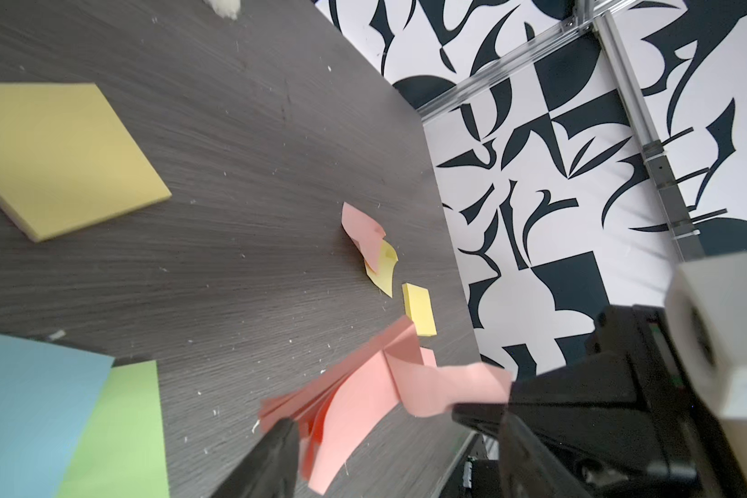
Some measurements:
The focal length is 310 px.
Prompt: In photo terms, if a rope tied to the blue page is pulled rightwards, does the blue page move away from the centre or toward the centre? Format: JSON
Response: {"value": "toward the centre"}

Prompt: In a left-to-right mirrored copy of this picture, which half holds the blue page: right or left? Format: JSON
Response: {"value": "right"}

